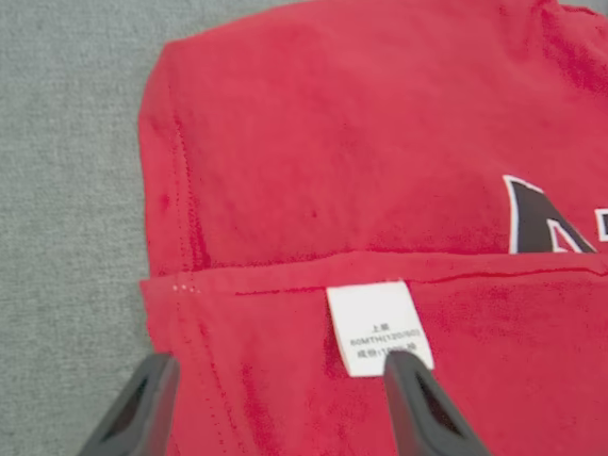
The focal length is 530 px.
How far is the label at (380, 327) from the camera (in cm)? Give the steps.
True size ≈ 2.8 cm
Endpoints: (335, 335), (420, 322)
Size in the image = √((420 − 335)² + (335 − 322)²) = 86 px
Depth = focal length × true size / size in the image = 530 × 2.8 / 86 = 17.3 cm
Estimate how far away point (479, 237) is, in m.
0.19
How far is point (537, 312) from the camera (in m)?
0.18
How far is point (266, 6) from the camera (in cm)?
23.8
